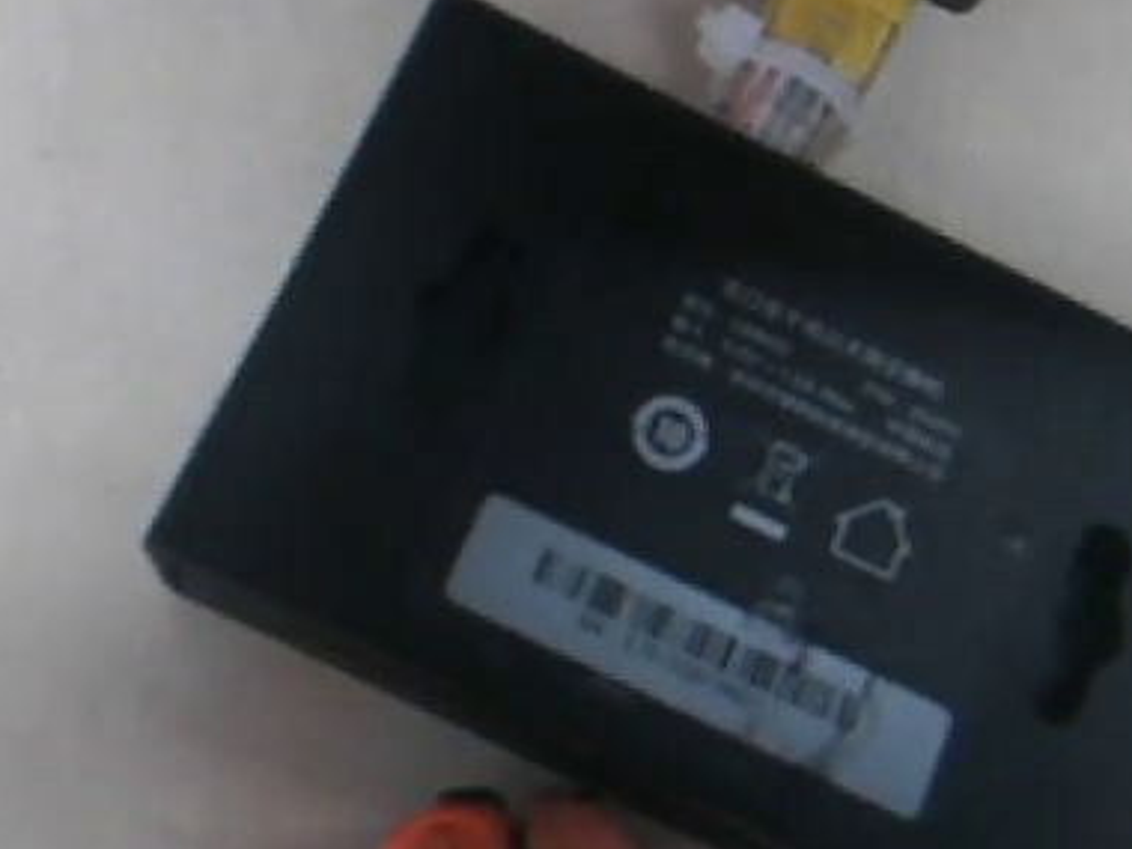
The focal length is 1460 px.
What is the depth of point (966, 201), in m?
0.149
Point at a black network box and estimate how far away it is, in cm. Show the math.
Position in the image: (618, 439)
Endpoints: (624, 796), (910, 223)
Apparent size = √((910 − 624)² + (796 − 223)²) = 640 px
Real size ≈ 5.3 cm
Distance from the camera = focal length × real size ÷ apparent size = 1460 × 5.3 ÷ 640 = 12.1 cm
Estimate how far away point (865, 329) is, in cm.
12.0
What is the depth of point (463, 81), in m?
0.120
